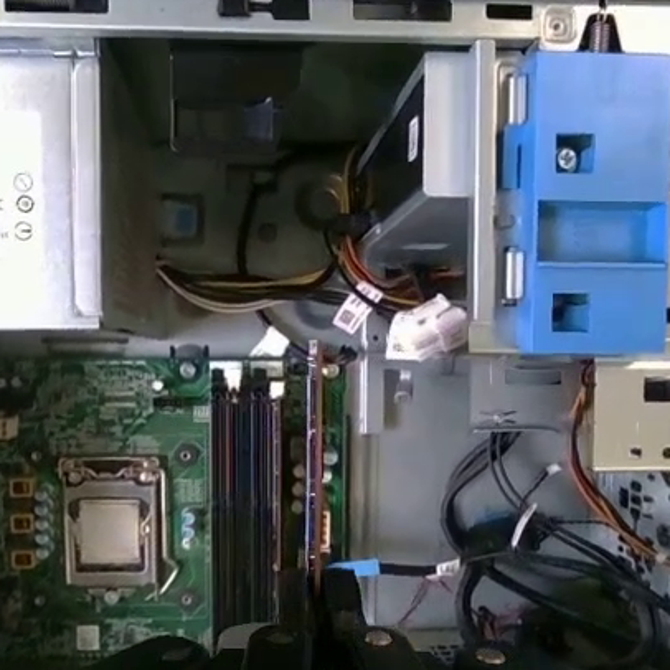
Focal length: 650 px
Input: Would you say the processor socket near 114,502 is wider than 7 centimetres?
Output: No
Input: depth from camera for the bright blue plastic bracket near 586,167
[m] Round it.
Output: ~0.18 metres
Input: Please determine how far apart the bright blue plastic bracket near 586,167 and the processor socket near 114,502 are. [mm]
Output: ~250 millimetres
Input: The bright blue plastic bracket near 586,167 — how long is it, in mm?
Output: ~81 millimetres
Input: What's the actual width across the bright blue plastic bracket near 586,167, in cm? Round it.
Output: ~4 centimetres
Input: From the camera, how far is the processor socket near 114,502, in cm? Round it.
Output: ~33 centimetres
